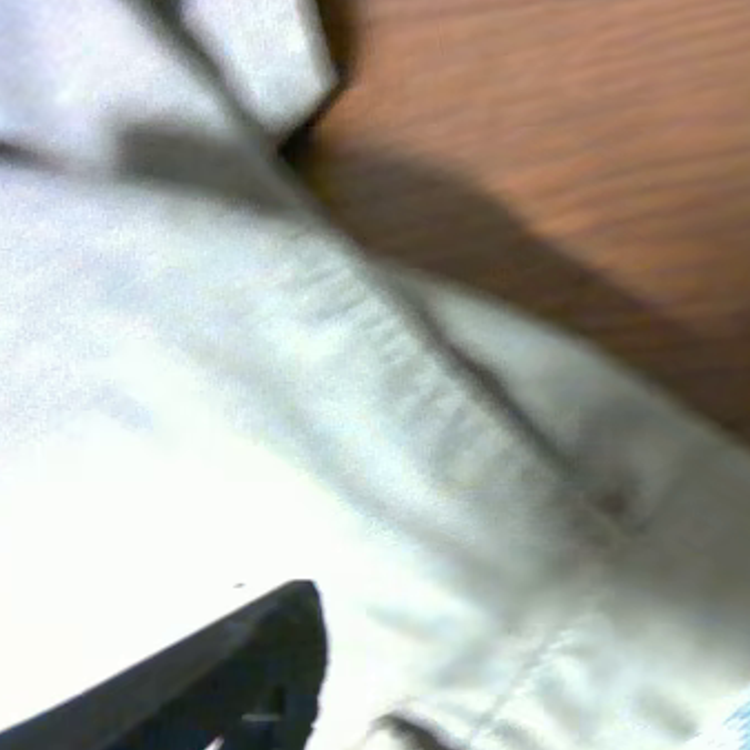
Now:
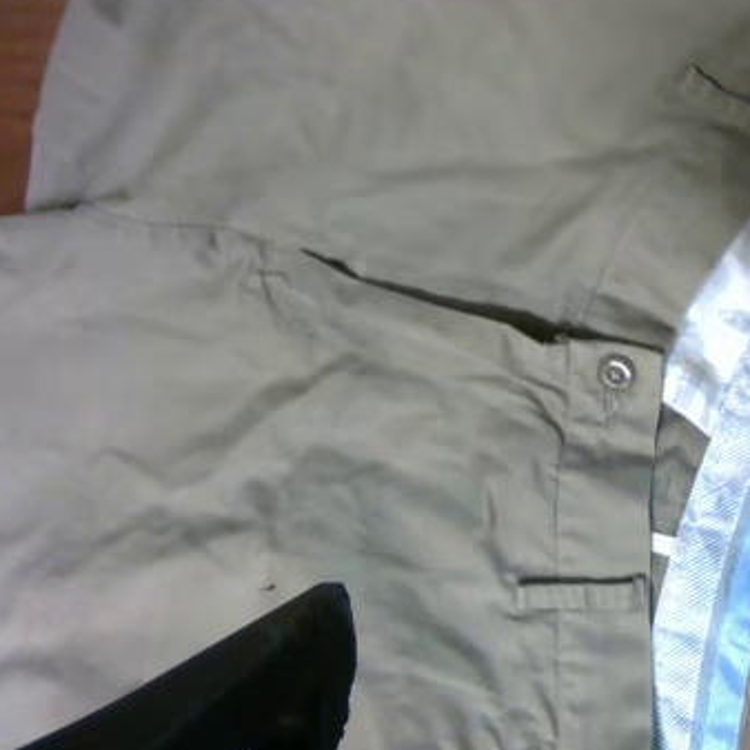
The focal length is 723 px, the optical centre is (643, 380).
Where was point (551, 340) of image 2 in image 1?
out of view
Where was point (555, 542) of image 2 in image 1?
out of view
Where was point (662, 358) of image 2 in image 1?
out of view
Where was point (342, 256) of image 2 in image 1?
out of view
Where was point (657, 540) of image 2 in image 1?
out of view
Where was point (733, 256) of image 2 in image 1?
out of view
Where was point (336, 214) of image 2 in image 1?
out of view
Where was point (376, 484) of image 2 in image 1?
out of view
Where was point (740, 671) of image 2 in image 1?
out of view
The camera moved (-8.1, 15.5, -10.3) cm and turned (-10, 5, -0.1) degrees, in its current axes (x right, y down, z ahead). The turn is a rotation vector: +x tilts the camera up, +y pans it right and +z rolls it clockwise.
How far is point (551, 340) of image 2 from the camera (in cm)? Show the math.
Match in image 1: out of view, so can't triangulate
Depth ≈ 29.2 cm
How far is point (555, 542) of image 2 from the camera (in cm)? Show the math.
Match in image 1: out of view, so can't triangulate
Depth ≈ 28.8 cm
